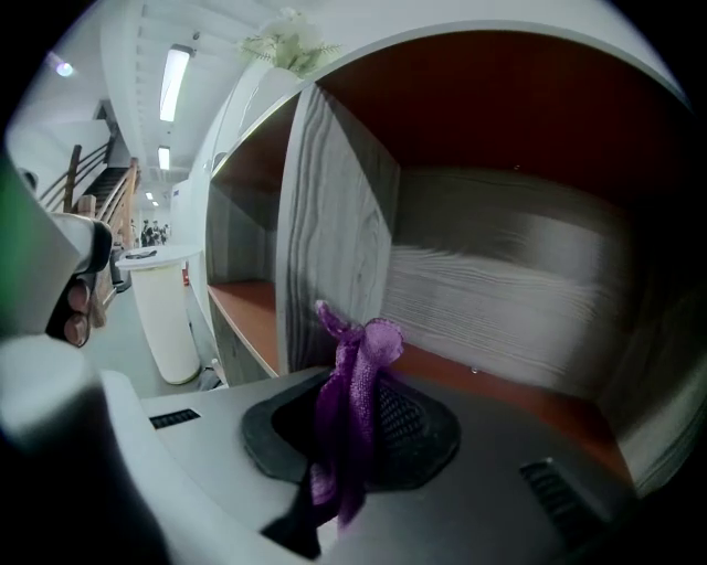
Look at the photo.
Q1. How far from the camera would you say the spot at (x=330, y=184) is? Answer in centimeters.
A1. 9.7

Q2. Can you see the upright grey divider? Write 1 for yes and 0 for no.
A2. 1

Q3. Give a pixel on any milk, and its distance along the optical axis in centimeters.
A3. Milk not visible

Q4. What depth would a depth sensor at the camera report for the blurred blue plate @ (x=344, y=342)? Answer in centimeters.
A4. Blurred blue plate not visible

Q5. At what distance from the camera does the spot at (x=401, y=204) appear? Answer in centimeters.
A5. 18.3

